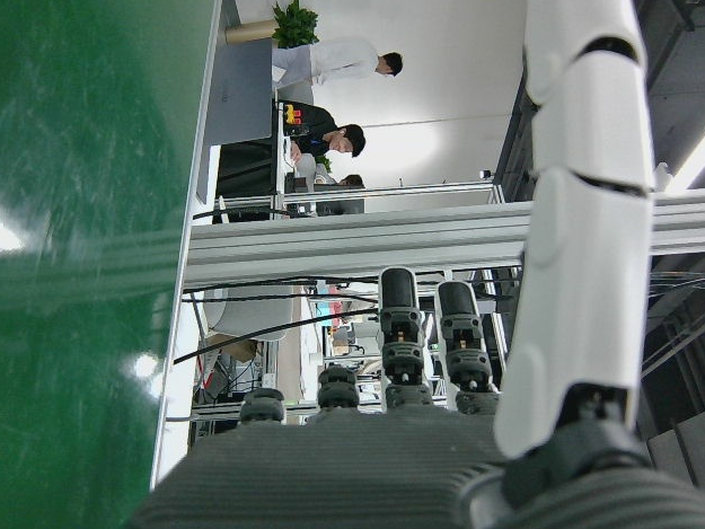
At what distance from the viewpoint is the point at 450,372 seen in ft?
0.708

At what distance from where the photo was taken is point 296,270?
53.7 centimetres

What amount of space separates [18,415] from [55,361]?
30 millimetres

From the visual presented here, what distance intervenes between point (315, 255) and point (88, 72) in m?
0.310

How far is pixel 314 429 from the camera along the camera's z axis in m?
0.092

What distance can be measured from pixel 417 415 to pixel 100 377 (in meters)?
0.201

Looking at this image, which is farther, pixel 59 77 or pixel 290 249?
pixel 290 249

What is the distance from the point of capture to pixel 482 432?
3.58 inches

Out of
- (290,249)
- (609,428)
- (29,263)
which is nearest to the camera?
(609,428)

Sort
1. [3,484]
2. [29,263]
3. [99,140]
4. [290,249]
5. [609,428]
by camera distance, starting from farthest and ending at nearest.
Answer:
[290,249] > [99,140] > [29,263] > [3,484] > [609,428]

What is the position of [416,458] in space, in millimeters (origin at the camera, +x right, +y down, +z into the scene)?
(10, 31, 83)

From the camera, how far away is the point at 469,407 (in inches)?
7.91

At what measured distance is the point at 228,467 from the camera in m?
0.081

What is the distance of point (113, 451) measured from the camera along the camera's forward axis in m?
0.254

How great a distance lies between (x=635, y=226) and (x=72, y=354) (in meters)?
0.225

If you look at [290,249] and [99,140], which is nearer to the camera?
[99,140]

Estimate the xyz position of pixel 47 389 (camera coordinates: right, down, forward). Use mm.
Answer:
(-120, 49, 205)

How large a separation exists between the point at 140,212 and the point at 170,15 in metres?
0.174

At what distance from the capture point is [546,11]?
88mm

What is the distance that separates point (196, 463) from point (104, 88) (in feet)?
0.816

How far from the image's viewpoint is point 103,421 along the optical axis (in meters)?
0.246

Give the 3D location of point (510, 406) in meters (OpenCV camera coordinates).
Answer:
(0.023, 0.021, 0.076)
